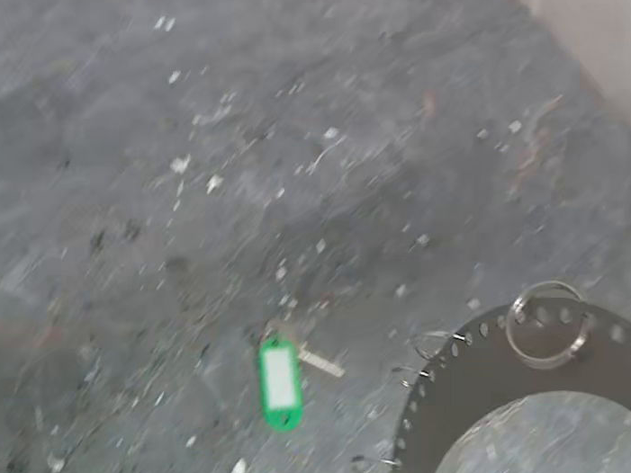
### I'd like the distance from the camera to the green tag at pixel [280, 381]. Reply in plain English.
In this image, the depth of the green tag at pixel [280, 381] is roughly 34.4 centimetres.

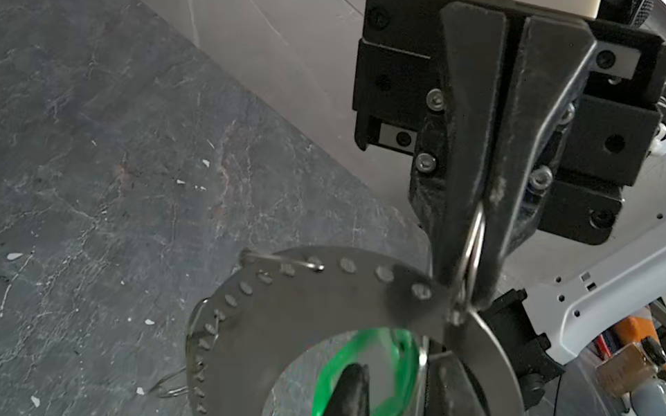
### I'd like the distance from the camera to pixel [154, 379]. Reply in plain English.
In this image, the depth of pixel [154, 379] is roughly 39.3 centimetres.

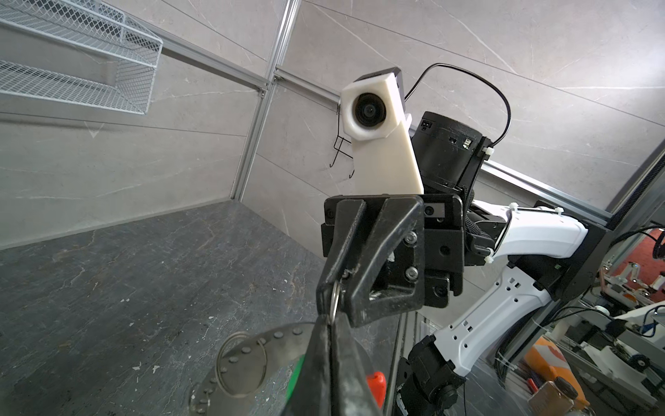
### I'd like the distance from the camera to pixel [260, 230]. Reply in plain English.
In this image, the depth of pixel [260, 230] is roughly 79.7 centimetres.

